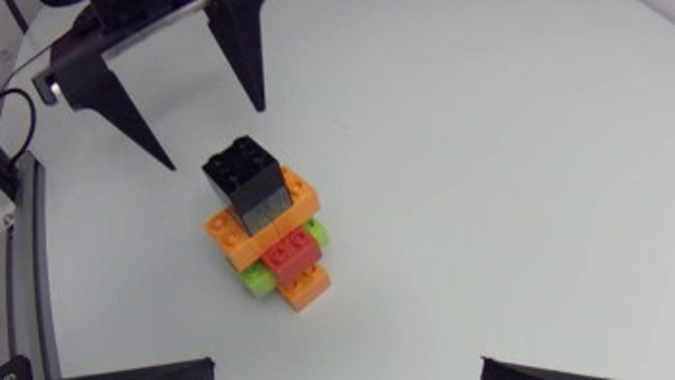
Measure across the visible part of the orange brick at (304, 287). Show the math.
Real size ≈ 3.0 cm
Endpoints: (287, 299), (325, 274)
Size in the image = √((325 − 287)² + (299 − 274)²) = 45 px
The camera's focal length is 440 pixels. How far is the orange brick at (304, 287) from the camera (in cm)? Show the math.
Depth = focal length × real size ÷ size in the image = 440 × 3.0 ÷ 45 = 29.3 cm
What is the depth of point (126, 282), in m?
0.33
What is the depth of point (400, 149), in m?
0.37
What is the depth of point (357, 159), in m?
0.37
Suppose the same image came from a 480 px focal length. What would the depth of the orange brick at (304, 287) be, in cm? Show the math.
Depth = focal length × real size ÷ size in the image = 480 × 3.0 ÷ 45 = 32.0 cm
